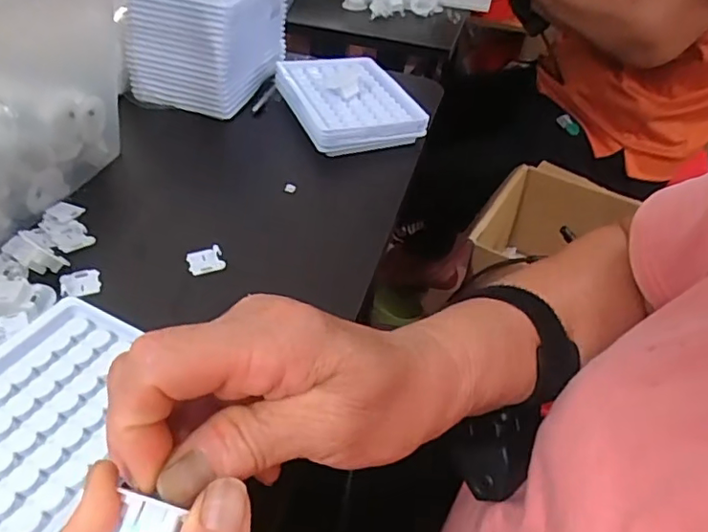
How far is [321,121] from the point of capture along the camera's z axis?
45.2 cm

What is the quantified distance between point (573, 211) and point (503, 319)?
61.2cm

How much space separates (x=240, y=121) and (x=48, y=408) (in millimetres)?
313

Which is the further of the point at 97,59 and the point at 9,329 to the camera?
the point at 97,59

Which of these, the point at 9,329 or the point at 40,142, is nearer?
the point at 9,329

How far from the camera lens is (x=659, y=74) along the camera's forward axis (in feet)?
2.580

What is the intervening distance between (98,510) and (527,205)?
2.470ft

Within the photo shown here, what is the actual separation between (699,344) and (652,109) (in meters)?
0.731

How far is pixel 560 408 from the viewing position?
268 mm

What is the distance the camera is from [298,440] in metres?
0.191

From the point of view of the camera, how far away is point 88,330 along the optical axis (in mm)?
296

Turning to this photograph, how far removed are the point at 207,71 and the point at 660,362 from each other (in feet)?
1.314

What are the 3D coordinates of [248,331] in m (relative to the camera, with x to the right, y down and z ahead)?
(-0.035, 0.021, 0.186)

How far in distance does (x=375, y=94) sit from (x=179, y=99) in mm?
173

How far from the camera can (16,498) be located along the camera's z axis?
0.231 meters

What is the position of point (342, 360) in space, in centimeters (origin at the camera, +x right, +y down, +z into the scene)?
(-0.4, 3.1, 18.8)

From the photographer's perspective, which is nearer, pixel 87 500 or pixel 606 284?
pixel 87 500

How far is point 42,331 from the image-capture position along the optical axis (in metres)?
0.292

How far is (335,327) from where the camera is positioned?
0.195m

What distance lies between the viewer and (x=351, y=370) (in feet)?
0.620

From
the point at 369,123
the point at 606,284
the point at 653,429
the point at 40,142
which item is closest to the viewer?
the point at 653,429

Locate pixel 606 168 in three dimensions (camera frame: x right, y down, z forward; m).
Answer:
(0.396, -0.153, 0.893)

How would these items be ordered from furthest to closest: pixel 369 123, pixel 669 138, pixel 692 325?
1. pixel 669 138
2. pixel 369 123
3. pixel 692 325
